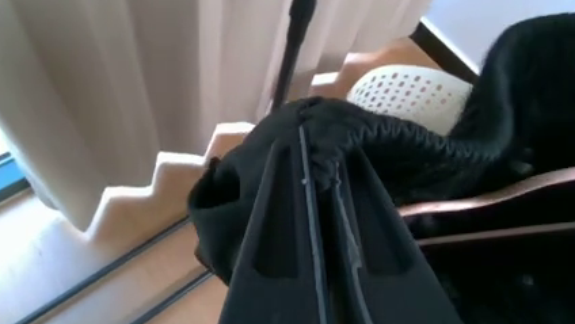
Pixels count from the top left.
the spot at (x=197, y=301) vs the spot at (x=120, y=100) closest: The spot at (x=120, y=100)
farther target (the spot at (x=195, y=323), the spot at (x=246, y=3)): The spot at (x=195, y=323)
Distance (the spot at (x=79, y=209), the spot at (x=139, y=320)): 33.5 cm
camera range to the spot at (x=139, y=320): 115.3 cm
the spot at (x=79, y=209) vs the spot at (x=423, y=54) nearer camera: The spot at (x=79, y=209)
